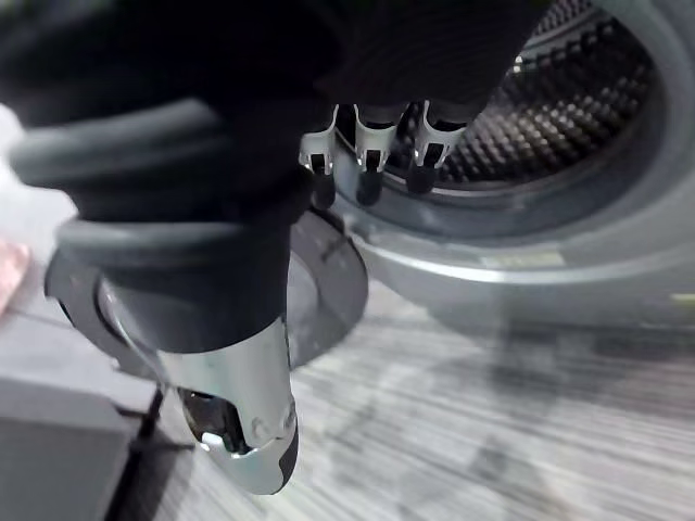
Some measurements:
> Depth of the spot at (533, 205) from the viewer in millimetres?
379
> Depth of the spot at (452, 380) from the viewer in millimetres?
667
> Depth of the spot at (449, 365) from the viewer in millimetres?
684
